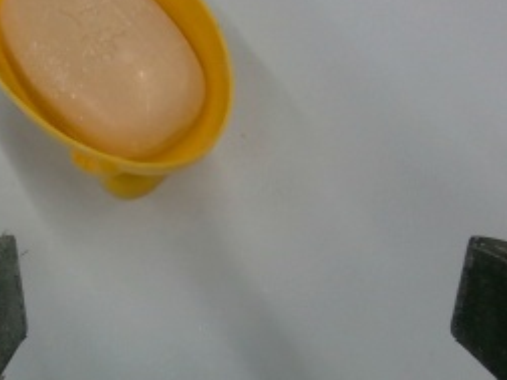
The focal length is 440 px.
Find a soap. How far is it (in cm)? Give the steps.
Position in the image: (101, 53)
Opposite edges: (17, 72), (202, 72)
Apparent span = 202 - 17 = 185 px
Physical span ~ 6.7 cm
Distance from the camera = focal length * physical span / apparent span = 440 * 6.7 / 185 = 15.9 cm
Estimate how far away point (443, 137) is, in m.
0.199
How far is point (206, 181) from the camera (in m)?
0.190
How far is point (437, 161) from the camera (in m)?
0.195
